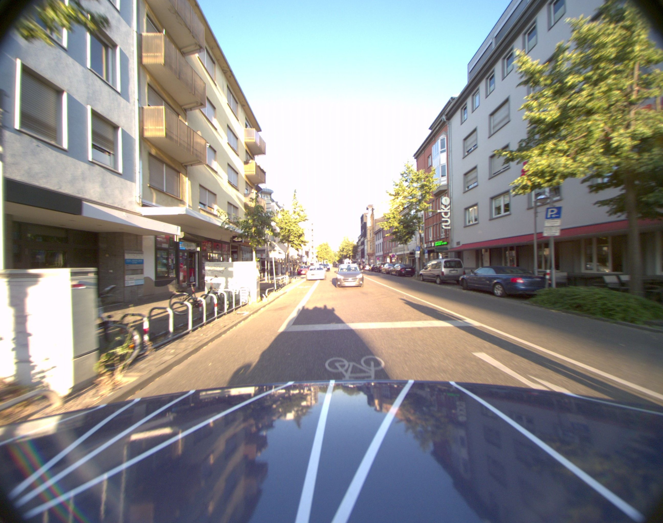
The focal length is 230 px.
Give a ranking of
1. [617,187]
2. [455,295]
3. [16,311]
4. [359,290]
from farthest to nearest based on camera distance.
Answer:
[359,290]
[455,295]
[617,187]
[16,311]

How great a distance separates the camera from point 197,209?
13913 millimetres

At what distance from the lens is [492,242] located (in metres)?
17.1

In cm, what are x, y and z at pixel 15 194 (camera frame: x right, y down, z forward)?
(-623, -137, 457)

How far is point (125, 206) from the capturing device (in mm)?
8983

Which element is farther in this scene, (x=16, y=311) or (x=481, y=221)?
(x=481, y=221)

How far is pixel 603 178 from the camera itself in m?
6.18

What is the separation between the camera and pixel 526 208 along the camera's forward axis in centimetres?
1412

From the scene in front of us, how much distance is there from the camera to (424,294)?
1195cm

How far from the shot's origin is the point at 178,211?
9696 mm

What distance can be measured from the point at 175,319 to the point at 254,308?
8.37 ft

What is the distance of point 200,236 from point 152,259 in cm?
413

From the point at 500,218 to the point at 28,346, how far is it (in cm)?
2084

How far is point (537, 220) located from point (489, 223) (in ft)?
13.4

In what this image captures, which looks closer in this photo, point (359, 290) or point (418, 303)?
point (418, 303)

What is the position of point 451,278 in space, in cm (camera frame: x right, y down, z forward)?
(787, 96, 1542)

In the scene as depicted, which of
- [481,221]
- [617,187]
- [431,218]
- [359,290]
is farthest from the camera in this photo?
[431,218]

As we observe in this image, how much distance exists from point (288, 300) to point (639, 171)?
11.6m

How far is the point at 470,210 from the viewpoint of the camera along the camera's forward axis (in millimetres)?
20491

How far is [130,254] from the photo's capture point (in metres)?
9.21

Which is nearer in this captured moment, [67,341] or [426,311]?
[67,341]

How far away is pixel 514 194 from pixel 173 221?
13513 millimetres

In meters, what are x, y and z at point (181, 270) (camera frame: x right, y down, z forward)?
(-8.10, 0.31, 12.47)
